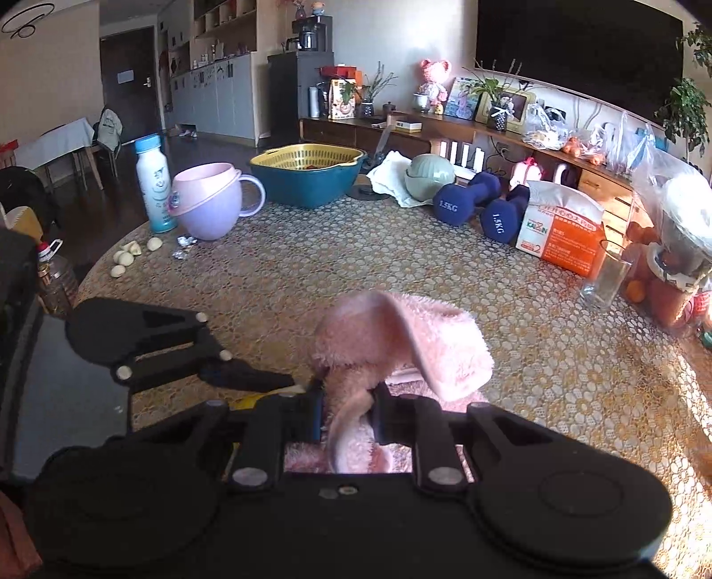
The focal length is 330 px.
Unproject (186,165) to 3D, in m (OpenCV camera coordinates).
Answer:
(-1.506, -1.278, 2.586)

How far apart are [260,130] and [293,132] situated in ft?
1.983

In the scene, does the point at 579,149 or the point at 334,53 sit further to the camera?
the point at 334,53

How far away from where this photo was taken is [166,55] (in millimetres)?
3346

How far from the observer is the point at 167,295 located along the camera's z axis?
0.355 metres

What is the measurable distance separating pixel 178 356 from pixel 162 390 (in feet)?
0.413

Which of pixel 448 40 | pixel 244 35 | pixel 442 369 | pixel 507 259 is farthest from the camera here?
pixel 244 35

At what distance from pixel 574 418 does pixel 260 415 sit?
274mm

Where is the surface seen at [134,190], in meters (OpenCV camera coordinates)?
(-1.833, -0.962, 2.258)

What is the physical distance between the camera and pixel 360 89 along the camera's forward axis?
2.127 metres

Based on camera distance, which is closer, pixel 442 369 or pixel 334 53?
pixel 442 369

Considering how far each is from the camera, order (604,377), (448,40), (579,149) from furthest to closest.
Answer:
(448,40) → (579,149) → (604,377)

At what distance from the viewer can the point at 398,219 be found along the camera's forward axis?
50.6cm

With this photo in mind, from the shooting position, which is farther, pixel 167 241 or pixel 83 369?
pixel 167 241

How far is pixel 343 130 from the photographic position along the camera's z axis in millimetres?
2111

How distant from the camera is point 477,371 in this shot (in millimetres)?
123

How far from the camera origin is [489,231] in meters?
0.461

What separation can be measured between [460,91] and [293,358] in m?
2.089

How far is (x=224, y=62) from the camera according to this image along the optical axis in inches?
103.03

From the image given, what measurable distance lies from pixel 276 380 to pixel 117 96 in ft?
17.712

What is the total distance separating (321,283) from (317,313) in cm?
5.1

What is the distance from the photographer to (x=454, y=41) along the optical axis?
1526 mm

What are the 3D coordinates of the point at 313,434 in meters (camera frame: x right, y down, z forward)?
(-0.011, 0.038, 0.092)
